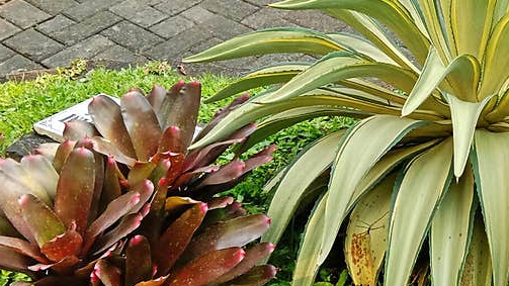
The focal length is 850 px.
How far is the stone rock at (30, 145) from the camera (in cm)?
330.1
